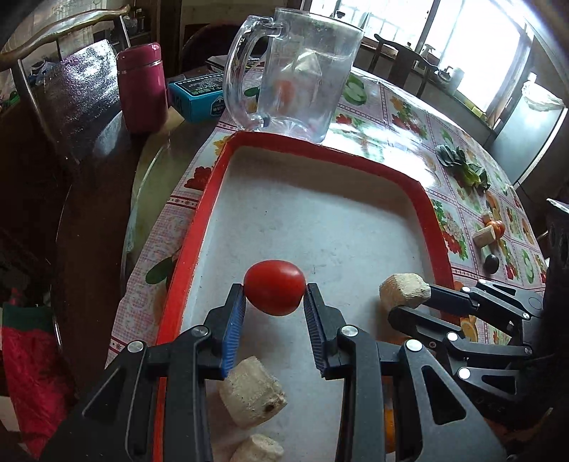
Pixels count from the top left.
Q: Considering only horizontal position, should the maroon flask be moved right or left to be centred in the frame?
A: right
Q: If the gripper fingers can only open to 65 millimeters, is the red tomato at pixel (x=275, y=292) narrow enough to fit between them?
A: yes
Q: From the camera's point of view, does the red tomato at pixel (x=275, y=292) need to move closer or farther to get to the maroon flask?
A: farther
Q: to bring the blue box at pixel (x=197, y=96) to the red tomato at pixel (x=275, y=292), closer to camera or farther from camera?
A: closer
